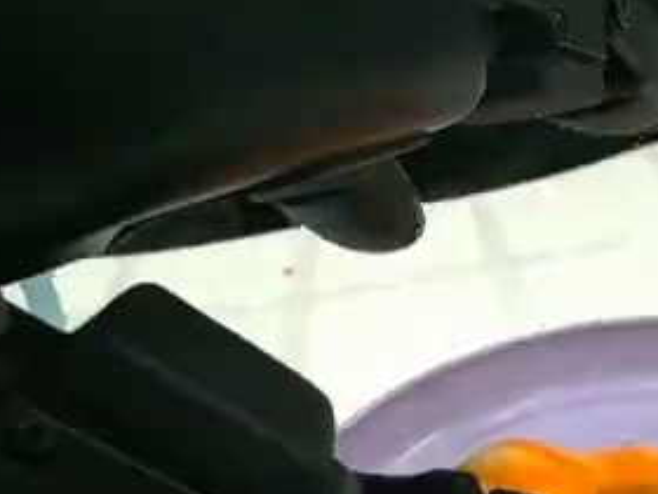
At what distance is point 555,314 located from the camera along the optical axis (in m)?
0.346

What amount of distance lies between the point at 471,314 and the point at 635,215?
10.5cm

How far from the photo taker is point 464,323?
355 millimetres

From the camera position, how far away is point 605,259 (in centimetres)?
37.6

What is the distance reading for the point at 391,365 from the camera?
1.112ft

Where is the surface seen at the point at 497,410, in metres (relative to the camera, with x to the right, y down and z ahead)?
(0.050, 0.049, 0.273)

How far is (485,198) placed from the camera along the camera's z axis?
467 mm

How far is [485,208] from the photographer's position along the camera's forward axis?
0.454 meters

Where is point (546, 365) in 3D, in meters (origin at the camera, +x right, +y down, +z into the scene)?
(0.066, 0.036, 0.277)

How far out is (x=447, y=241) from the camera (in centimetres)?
42.8

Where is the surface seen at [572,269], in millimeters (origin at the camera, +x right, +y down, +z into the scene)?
(100, 9, 376)

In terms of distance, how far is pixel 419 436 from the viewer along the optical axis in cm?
26.5

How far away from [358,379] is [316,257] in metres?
0.117

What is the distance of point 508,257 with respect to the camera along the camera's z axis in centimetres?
39.9
